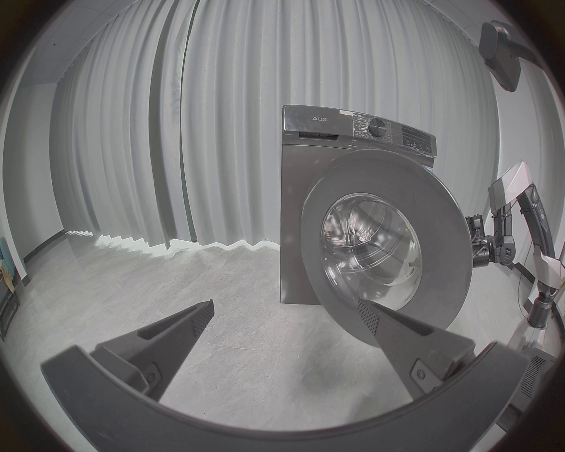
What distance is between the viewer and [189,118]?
2.550 ft

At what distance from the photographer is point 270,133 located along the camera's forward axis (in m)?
0.851

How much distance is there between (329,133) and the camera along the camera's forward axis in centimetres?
39.9

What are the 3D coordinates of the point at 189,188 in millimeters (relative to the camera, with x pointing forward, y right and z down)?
(955, -643, -258)

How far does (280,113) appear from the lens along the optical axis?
0.787m

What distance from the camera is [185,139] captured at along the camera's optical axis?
0.819 metres

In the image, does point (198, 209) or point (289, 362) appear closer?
point (289, 362)

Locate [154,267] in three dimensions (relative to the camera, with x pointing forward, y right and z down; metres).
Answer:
(0.901, -0.931, 0.305)

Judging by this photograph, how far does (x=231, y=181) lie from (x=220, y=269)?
599mm

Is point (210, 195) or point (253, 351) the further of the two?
point (210, 195)

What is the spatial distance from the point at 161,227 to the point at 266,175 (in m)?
0.860

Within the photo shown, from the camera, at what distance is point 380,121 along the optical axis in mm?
370

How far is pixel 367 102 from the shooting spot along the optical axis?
0.744 metres

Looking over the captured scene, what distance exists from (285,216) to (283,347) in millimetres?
527

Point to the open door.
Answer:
(435,212)

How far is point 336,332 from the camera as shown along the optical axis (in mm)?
573

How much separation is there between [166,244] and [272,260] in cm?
82.3

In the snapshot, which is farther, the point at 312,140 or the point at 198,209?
the point at 198,209
